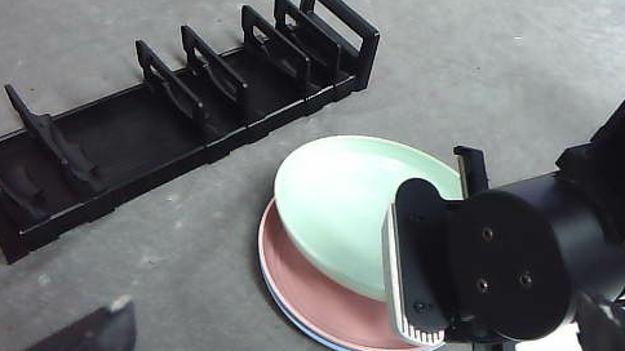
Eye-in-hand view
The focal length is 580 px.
Operator: Which way should the gripper move sideways to line up with the green plate near (337, 183), left or right?
Robot: Left
Operator: Where the green plate near (337, 183) currently is, that's where the pink plate near (345, 318) should go; what's the move in the camera's left/right, up/down and forward/back directions? Use mm. No need to be exact.
Robot: Left: 9 millimetres / up: 109 millimetres / forward: 66 millimetres
